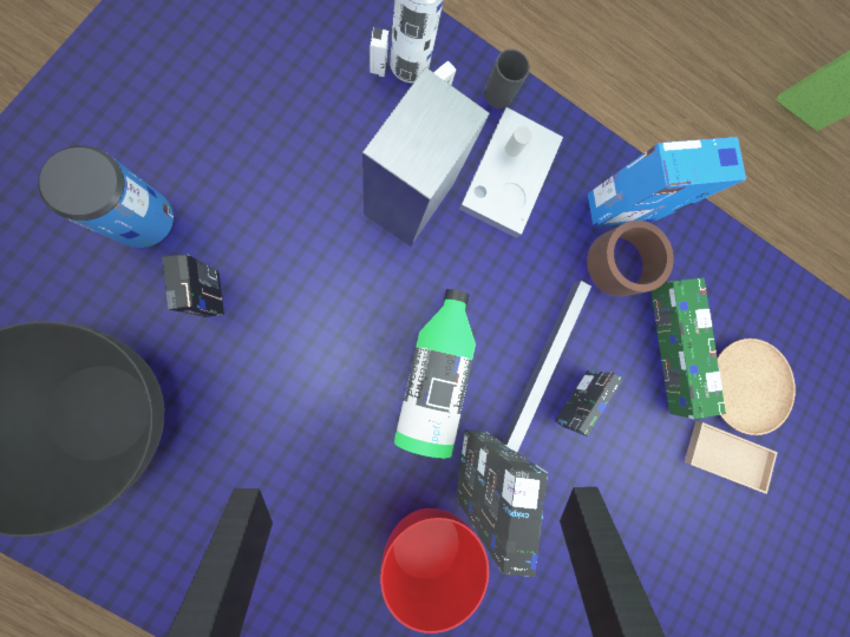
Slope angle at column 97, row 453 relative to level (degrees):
1
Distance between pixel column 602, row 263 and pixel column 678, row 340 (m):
0.144
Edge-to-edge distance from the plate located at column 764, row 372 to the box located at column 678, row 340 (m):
0.011
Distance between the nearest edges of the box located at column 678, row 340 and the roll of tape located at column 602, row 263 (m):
0.010
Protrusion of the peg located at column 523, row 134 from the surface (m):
0.035
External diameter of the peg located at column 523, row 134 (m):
0.024
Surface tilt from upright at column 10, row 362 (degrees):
27
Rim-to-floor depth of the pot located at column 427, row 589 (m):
0.070
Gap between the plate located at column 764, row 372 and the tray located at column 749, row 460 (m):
0.008
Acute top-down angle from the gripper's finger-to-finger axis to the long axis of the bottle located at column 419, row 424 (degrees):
77
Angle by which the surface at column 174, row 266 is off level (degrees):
0
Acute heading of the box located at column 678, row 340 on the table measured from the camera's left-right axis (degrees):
83
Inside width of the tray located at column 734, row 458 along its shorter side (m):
0.055
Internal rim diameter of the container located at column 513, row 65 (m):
0.040
